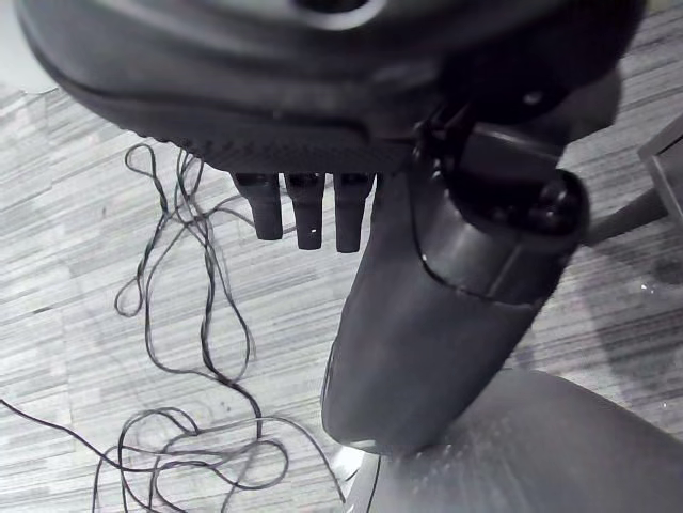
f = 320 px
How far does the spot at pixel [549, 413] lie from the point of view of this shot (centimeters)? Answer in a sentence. The distance from the camera to the spot at pixel [549, 413] is 11.0cm.
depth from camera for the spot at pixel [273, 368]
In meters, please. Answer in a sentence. The spot at pixel [273, 368] is at a depth of 0.669m.
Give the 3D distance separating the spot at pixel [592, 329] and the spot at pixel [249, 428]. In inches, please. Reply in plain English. Straight-line distance, the spot at pixel [592, 329] to the spot at pixel [249, 428]: 25.8in.
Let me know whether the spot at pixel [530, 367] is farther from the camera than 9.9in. Yes
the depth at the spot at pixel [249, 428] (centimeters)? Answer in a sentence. Along the camera's viewing axis, the spot at pixel [249, 428] is 66.4cm out.
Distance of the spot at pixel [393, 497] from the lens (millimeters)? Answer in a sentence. The depth of the spot at pixel [393, 497] is 127mm.
